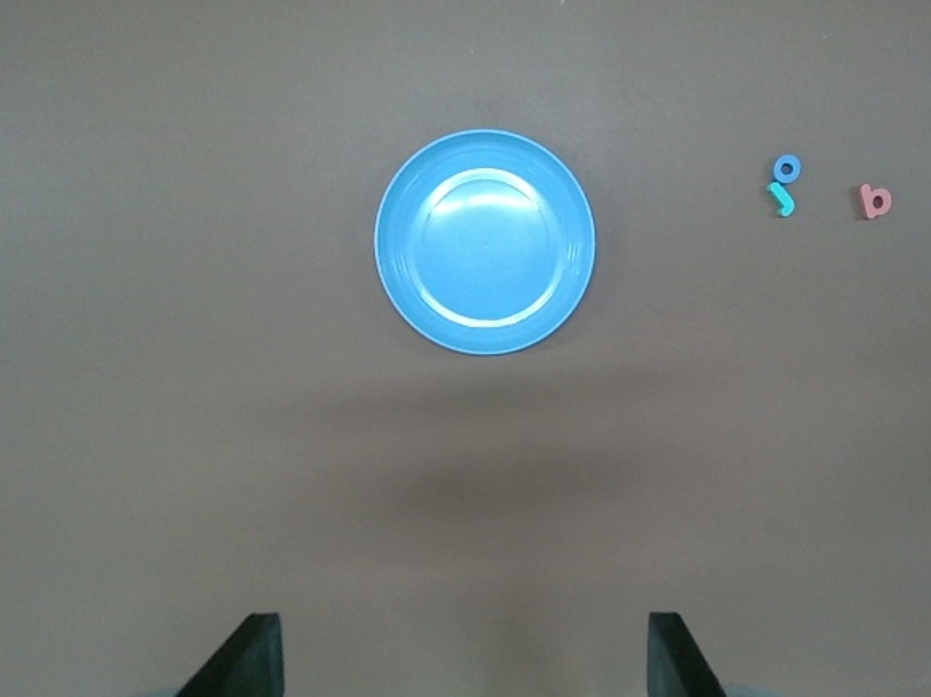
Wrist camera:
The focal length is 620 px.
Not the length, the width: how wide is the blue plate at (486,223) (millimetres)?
196mm
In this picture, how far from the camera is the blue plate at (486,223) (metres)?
0.569m
